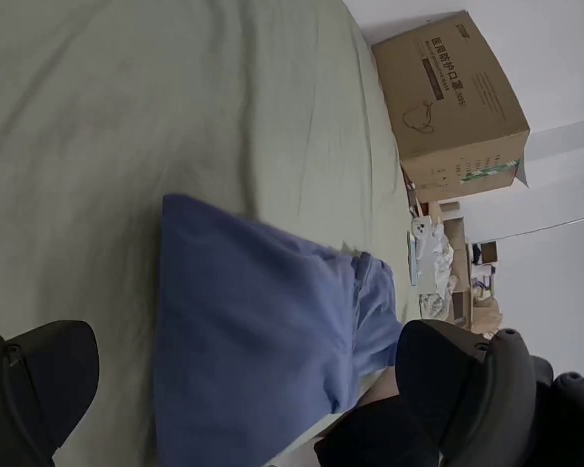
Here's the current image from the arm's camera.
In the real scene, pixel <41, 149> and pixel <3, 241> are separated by 48mm, point to point.
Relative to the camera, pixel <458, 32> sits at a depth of 854mm.
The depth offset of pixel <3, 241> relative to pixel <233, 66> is -145mm.
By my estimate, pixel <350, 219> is 408mm from the camera.
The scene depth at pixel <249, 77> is 244mm.
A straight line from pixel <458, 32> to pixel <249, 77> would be 1162mm long.
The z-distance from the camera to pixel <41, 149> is 96mm.
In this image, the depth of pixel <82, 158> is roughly 114mm.
